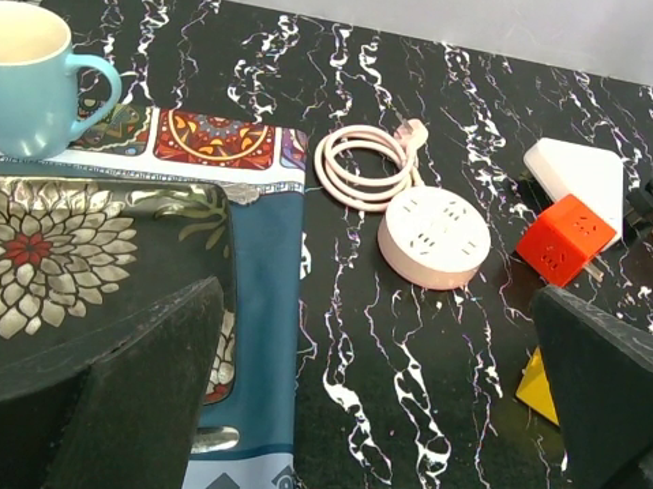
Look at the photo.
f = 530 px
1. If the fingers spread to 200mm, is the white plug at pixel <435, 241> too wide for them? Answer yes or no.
No
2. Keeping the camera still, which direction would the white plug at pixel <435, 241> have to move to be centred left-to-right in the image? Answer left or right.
Left
